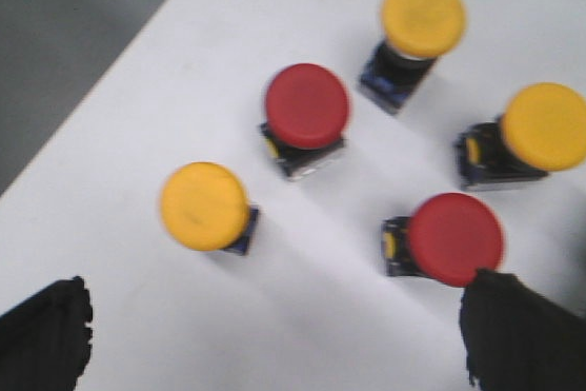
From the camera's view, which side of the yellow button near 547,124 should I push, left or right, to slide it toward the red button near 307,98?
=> Right.
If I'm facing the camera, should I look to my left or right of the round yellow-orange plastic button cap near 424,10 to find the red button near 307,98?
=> Right.
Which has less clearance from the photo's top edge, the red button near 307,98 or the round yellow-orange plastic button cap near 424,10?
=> The round yellow-orange plastic button cap.
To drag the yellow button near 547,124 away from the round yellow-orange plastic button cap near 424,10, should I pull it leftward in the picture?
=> No.
